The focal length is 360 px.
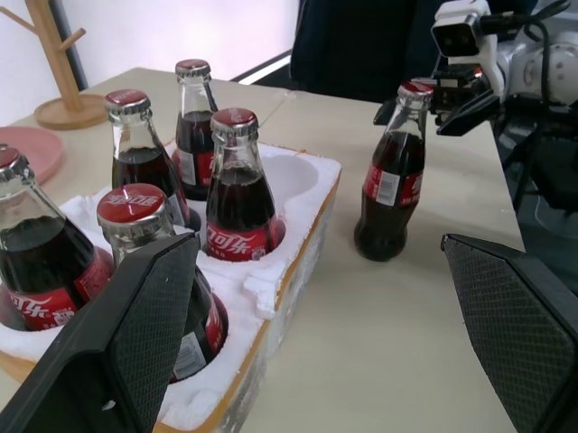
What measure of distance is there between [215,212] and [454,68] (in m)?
0.274

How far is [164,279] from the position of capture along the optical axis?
76 millimetres

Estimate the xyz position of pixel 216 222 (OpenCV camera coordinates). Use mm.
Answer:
(-47, 4, 239)

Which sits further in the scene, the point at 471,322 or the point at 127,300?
the point at 471,322

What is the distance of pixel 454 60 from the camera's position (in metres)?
0.347

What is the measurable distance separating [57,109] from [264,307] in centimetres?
62.1

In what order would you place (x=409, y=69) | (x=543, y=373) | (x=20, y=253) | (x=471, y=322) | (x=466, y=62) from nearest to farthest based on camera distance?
(x=543, y=373) < (x=471, y=322) < (x=20, y=253) < (x=466, y=62) < (x=409, y=69)

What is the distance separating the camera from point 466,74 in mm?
328

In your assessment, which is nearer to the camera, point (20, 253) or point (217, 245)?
point (20, 253)

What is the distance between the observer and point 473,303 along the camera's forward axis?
0.283ft

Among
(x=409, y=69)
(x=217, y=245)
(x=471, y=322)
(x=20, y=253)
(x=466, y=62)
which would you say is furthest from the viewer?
(x=409, y=69)

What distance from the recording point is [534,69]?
34.0cm

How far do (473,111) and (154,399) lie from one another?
352 mm

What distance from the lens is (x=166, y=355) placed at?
7.6 cm

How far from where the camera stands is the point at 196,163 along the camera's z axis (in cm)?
31.7

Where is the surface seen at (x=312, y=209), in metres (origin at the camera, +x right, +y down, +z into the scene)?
(0.021, -0.006, 0.290)

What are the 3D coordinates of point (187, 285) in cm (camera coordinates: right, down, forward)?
(-2.5, 1.8, 9.1)

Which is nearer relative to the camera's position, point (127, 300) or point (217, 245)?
point (127, 300)

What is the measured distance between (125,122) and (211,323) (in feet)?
0.462

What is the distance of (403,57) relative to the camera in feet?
2.679

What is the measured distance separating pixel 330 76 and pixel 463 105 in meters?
0.612

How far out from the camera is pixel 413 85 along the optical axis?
292 millimetres

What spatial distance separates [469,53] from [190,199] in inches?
11.68
